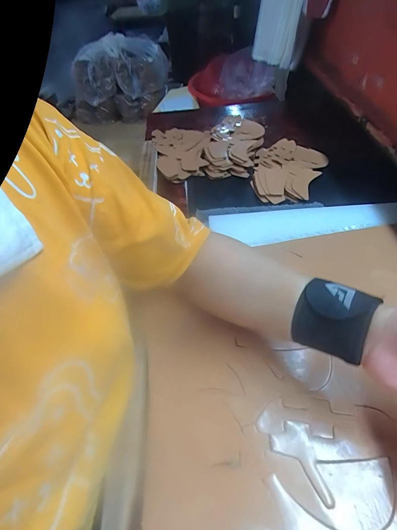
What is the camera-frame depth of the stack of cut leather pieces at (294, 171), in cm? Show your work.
Edges: (254, 163), (328, 163)
Actual span parallel to the image plane ≈ 15.2 cm
Span in the image = 328 - 254 = 74 px
Focal length ≈ 300 px
Depth = focal length × actual span / span in the image = 300 × 15.2 / 74 = 61.6 cm
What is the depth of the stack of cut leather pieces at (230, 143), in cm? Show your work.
Edges: (237, 116), (237, 176)
Actual span parallel to the image plane ≈ 13.7 cm
Span in the image = 176 - 116 = 60 px
Depth = focal length × actual span / span in the image = 300 × 13.7 / 60 = 68.5 cm
